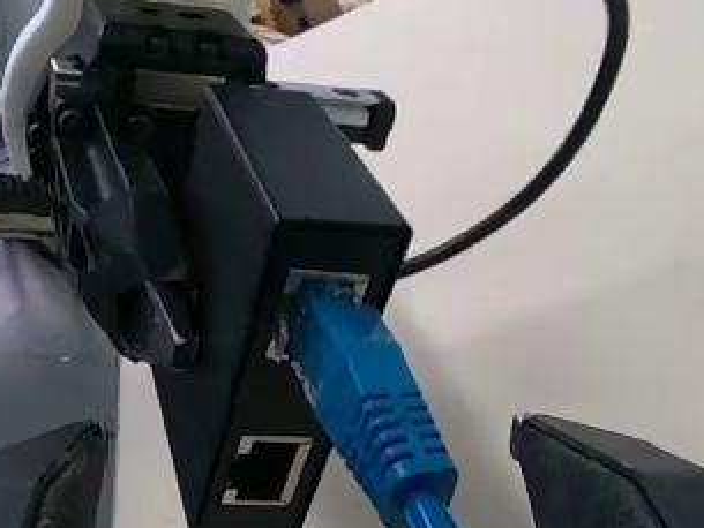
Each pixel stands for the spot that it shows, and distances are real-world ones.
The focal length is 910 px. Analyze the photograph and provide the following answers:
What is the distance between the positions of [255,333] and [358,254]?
0.018 meters

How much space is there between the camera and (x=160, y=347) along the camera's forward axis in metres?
0.141

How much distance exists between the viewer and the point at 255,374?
0.423ft

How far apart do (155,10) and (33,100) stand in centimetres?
3.4

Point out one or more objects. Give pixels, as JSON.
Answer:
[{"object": "still-plugged blue Ethernet cable", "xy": [382, 418]}]

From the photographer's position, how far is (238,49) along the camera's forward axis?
0.592 feet

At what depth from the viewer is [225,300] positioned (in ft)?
0.437

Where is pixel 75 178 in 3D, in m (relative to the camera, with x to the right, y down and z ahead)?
(-0.049, -0.015, 0.159)

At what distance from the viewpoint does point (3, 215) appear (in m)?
0.193

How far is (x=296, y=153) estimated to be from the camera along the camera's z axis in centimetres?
13.6

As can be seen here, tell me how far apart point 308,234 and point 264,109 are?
0.033 metres

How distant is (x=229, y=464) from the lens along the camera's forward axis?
0.137 metres

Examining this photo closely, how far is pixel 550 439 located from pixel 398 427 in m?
0.019

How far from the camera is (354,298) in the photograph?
12.6 centimetres

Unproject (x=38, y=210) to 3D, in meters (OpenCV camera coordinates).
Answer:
(-0.069, -0.012, 0.196)
